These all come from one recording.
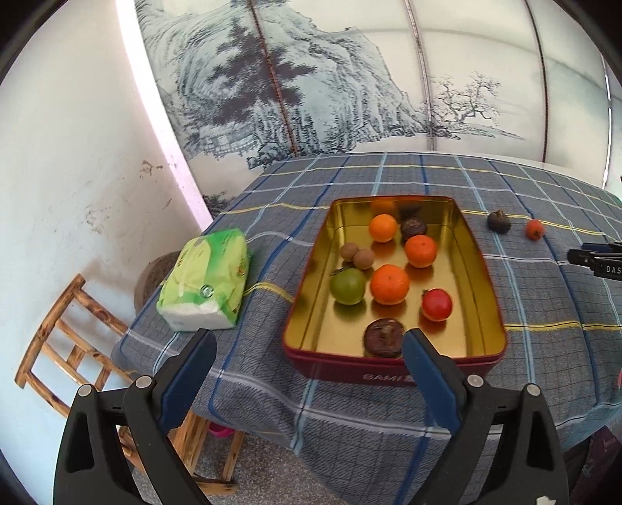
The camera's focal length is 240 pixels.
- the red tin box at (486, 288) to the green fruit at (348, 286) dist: 13.6 centimeters
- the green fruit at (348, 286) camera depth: 23.2 centimeters
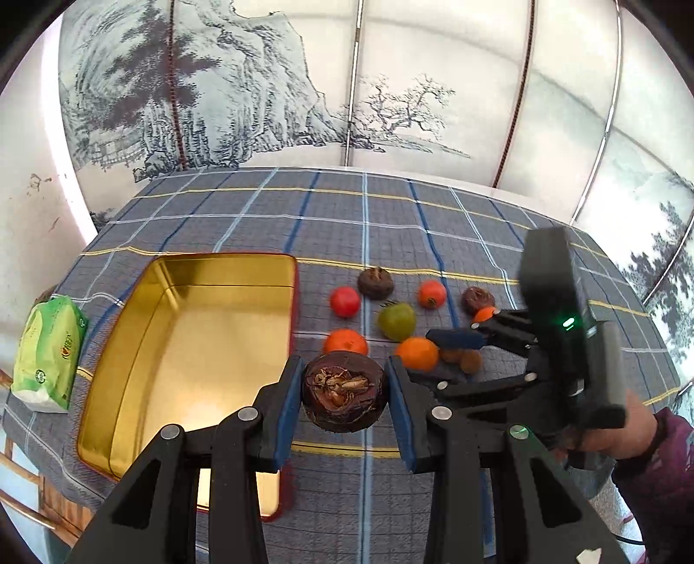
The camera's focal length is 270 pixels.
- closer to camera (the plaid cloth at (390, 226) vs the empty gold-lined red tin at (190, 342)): the empty gold-lined red tin
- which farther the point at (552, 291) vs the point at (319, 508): the point at (319, 508)
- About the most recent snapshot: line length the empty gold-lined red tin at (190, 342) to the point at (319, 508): 19.8 centimeters
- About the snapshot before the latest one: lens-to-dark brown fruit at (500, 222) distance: 26.3 centimeters
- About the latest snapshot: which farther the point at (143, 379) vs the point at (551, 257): the point at (143, 379)
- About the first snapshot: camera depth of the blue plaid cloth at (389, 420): 14.9 centimeters
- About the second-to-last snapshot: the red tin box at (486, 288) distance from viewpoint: 17.4 centimeters
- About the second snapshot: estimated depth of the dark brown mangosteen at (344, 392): 10.1 centimeters
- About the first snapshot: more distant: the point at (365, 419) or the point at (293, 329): the point at (293, 329)
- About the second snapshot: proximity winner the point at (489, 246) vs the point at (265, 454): the point at (265, 454)
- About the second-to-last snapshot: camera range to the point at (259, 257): 33.2 centimeters
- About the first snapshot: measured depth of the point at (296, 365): 18.3 centimeters
